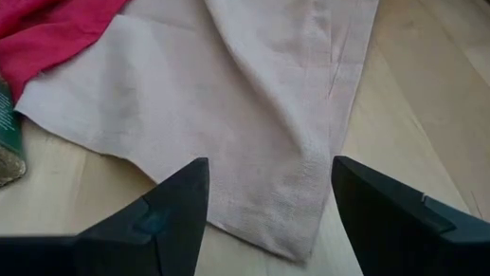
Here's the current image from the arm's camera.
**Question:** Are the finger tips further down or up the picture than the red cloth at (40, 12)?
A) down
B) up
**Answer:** A) down

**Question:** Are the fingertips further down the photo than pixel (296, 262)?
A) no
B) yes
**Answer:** A) no

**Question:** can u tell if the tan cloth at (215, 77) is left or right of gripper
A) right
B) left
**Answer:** B) left

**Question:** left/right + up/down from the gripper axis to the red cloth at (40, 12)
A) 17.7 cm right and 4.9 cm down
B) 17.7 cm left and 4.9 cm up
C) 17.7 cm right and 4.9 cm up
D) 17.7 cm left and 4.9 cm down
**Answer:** B) 17.7 cm left and 4.9 cm up

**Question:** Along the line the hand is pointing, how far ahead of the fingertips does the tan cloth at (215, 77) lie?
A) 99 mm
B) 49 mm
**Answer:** A) 99 mm

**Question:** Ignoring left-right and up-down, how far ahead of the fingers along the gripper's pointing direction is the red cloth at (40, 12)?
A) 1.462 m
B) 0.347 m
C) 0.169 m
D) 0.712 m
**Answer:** C) 0.169 m

